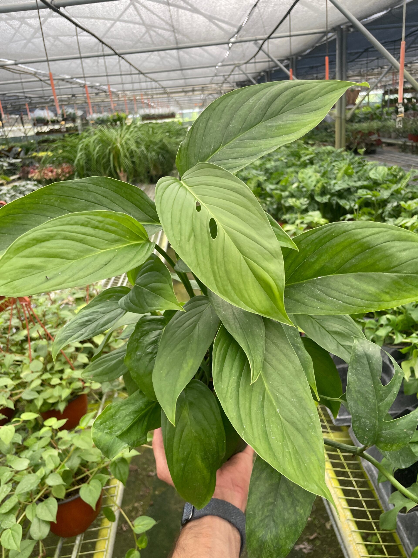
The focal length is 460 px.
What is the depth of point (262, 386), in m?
0.634
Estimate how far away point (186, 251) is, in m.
0.583
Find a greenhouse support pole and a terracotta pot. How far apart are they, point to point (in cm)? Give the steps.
Greenhouse support pole: pixel (342, 78), depth ≈ 402.1 cm
Terracotta pot: pixel (75, 516), depth ≈ 107.4 cm
Difference in the image plane ≈ 276.3 cm
Depth difference = 402.1 − 107.4 = 294.7 cm
Total distance = √(difference in the image plane² + depth difference²) = √(276.3² + 294.7²) = 404.0 cm
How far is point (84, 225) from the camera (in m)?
0.618
